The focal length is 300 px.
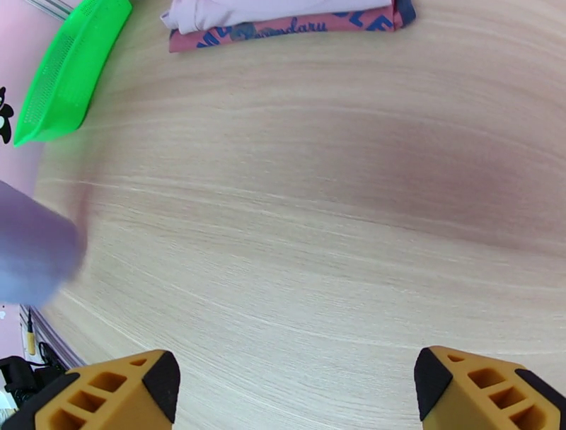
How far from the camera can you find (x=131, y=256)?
30.4 cm

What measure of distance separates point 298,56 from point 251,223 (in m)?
0.170

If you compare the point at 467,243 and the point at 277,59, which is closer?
the point at 467,243

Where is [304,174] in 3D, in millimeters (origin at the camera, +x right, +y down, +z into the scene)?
(9, -40, 246)

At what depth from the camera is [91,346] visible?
322 mm

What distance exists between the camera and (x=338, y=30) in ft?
0.800

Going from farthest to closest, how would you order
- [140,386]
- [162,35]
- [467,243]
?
[162,35], [467,243], [140,386]

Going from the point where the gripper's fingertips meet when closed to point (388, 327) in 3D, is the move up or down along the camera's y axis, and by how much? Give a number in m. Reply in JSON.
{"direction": "down", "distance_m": 0.031}

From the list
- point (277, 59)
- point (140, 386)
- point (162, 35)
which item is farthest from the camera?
point (162, 35)

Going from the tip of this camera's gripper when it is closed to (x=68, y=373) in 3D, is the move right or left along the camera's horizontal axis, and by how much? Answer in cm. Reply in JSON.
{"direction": "left", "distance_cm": 7.0}

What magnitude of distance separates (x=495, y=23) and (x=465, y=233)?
236 millimetres

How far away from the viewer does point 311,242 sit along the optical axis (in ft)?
0.776

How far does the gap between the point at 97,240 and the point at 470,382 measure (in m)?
0.412

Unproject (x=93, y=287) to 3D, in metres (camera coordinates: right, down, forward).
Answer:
(-0.274, 0.089, 0.328)

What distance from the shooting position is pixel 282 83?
0.869 feet

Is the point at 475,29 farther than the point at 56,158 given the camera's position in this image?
No

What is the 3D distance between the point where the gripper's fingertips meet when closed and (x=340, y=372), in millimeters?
148

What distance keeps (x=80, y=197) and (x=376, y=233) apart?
1.362 feet

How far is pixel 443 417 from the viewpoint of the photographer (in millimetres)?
65

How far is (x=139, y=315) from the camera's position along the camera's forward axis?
29.1 cm

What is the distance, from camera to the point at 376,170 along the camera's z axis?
226 millimetres

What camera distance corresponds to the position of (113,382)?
2.72 inches

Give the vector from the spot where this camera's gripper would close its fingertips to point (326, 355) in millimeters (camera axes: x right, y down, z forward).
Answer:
(24, 57, 131)

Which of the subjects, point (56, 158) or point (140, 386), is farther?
point (56, 158)

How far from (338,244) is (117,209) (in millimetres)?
272

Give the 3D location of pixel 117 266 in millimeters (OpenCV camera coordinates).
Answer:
(-213, 53, 311)

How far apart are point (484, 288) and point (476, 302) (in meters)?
0.012
